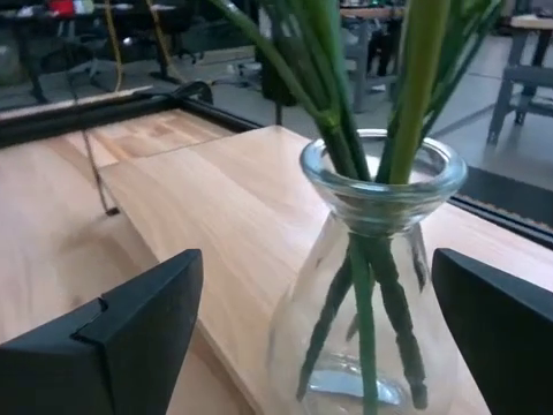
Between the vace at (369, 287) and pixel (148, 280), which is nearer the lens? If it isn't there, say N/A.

Pixel (148, 280).

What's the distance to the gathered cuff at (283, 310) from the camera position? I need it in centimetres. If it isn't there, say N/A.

N/A

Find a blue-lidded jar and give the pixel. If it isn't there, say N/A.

N/A

